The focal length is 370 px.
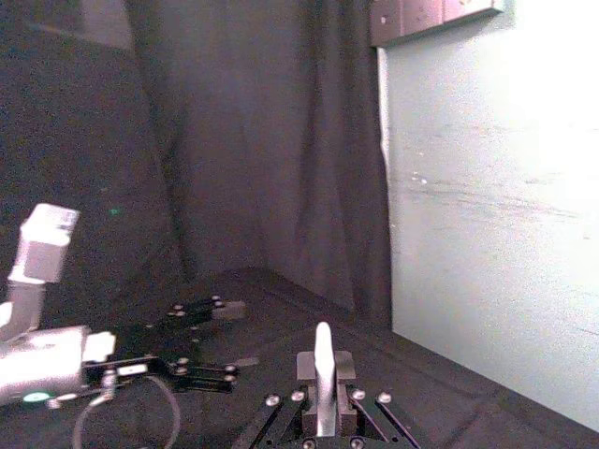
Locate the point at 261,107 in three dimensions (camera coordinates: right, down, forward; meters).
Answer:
(-0.080, -0.255, 0.794)

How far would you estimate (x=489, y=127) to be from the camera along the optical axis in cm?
66.8

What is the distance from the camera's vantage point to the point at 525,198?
644 millimetres

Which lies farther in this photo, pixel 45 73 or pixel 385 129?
pixel 385 129

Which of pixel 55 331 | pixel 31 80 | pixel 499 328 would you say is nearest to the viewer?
pixel 55 331

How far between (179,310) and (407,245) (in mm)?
625

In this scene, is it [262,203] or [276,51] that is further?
[262,203]

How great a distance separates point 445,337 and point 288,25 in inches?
30.24

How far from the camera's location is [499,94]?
2.107 ft

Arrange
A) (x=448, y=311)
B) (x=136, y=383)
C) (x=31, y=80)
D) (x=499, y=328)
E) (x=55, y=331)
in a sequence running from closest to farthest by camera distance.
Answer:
(x=55, y=331) < (x=136, y=383) < (x=31, y=80) < (x=499, y=328) < (x=448, y=311)

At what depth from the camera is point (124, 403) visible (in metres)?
0.445

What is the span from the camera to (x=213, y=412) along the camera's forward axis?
422 mm

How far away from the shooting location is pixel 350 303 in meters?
0.949

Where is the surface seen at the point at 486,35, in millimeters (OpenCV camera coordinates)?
(328, -333, 639)

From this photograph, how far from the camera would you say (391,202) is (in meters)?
0.894

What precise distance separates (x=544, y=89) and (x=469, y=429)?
0.528 meters

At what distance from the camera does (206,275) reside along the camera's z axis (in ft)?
2.809

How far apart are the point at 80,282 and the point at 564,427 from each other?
78.2 cm

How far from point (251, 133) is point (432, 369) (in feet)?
1.909

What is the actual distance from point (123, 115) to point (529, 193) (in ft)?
2.451

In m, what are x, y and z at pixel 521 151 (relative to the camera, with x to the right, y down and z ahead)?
(0.386, -0.129, 0.634)

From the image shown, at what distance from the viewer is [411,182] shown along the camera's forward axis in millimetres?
836

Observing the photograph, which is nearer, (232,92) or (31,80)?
(31,80)
